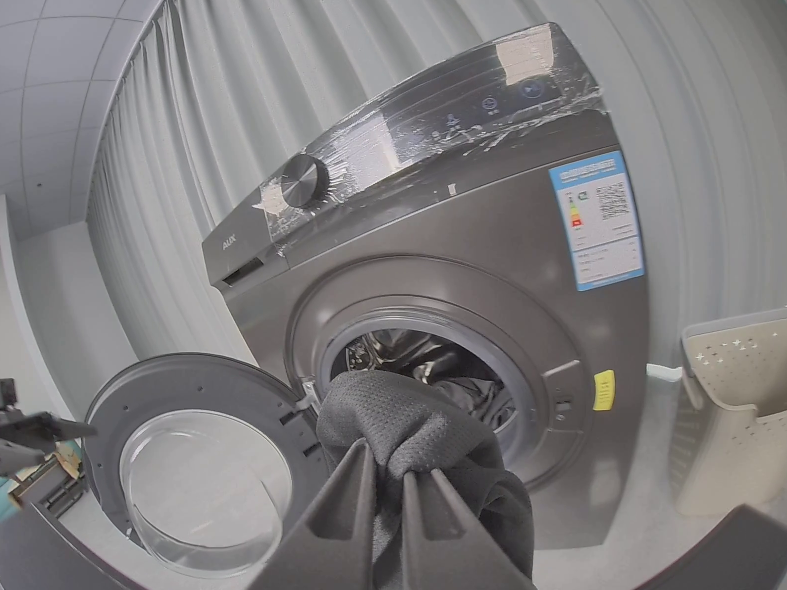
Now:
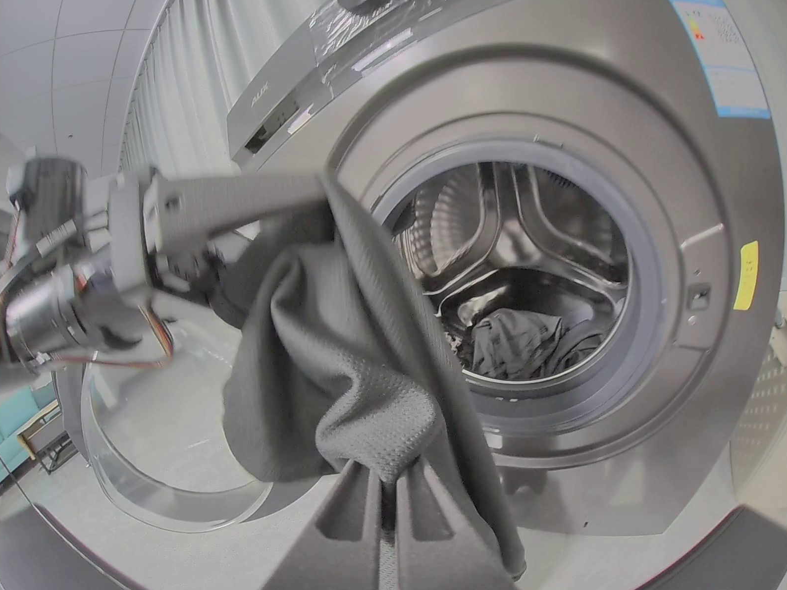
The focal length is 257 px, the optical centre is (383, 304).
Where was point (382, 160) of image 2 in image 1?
[329, 315]
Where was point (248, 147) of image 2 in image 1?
[225, 280]
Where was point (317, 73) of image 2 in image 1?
[273, 247]
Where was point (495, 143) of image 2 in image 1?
[401, 317]
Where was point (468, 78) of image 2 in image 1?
[381, 270]
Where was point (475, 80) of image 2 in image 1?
[386, 272]
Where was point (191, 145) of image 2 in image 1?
[160, 210]
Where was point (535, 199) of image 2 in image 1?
hidden
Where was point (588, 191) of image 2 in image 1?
[466, 348]
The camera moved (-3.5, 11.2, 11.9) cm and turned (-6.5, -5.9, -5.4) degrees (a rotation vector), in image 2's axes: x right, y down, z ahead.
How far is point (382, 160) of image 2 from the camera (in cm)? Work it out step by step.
In image 1: (329, 315)
Lens distortion: too large to triangulate
Estimated depth ≈ 23.6 cm
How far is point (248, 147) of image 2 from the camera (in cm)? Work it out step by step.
In image 1: (225, 280)
Lens distortion: too large to triangulate
Estimated depth ≈ 30.3 cm
